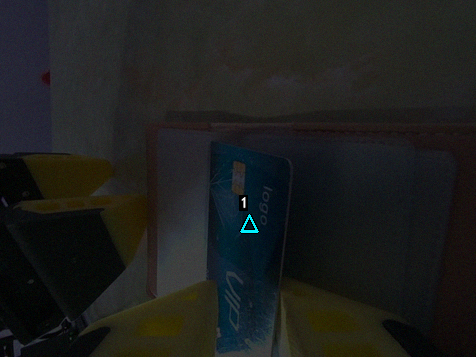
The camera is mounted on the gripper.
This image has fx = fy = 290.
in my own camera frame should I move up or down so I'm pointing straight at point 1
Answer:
Direction: up.
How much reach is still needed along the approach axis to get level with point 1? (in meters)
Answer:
About 0.007 m along the axis.
